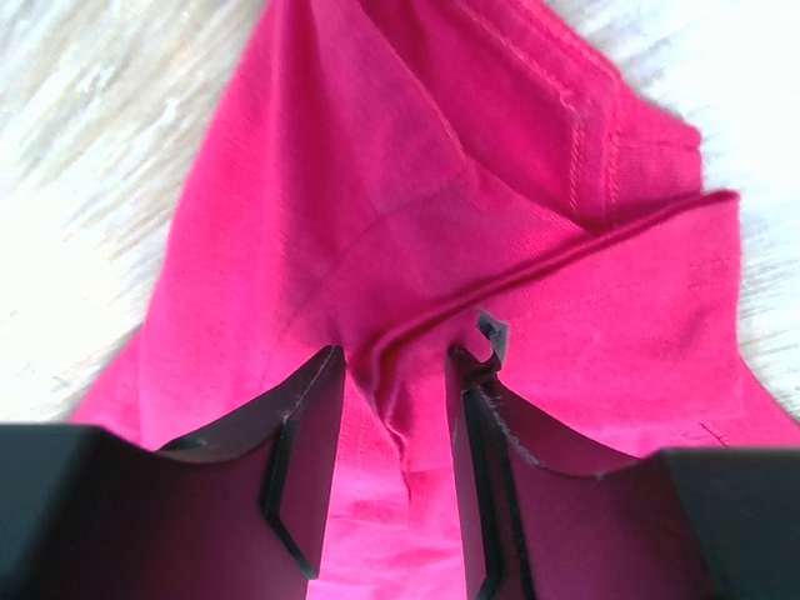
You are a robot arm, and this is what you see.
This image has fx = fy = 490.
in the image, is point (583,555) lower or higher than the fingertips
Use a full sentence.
In the image, point (583,555) appears lower than the fingertips.
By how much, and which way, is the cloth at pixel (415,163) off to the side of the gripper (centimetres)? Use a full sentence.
Laterally, the cloth at pixel (415,163) lies away from the gripper tips by 0.6 cm right.
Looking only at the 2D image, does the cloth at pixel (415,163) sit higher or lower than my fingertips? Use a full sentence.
The cloth at pixel (415,163) is higher in the 2D image.
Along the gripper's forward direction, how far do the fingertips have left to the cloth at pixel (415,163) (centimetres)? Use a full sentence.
The axial distance from the jaws to the cloth at pixel (415,163) is 1.7 cm.
